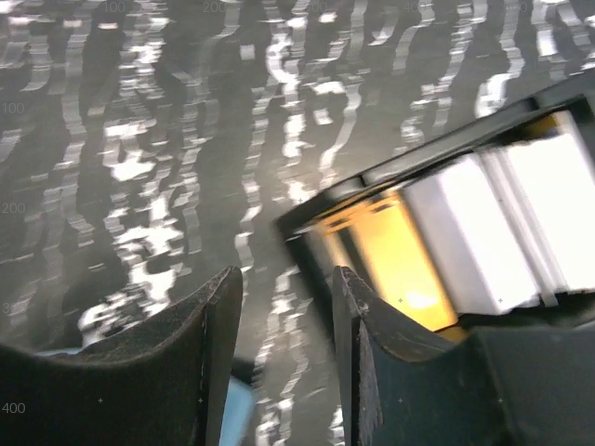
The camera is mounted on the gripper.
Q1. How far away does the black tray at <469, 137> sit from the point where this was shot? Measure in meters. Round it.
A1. 0.19 m

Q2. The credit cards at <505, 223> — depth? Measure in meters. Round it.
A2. 0.21 m

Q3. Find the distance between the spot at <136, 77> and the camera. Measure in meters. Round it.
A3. 0.29 m

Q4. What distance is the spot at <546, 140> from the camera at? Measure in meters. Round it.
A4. 0.21 m

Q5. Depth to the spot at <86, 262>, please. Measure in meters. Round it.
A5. 0.29 m

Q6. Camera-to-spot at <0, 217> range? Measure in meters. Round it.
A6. 0.30 m

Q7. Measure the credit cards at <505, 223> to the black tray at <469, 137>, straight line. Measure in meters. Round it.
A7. 0.05 m

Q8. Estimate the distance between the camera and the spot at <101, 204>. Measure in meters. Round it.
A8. 0.29 m

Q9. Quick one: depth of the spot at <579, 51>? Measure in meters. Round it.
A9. 0.26 m

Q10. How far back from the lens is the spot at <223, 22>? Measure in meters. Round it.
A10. 0.28 m

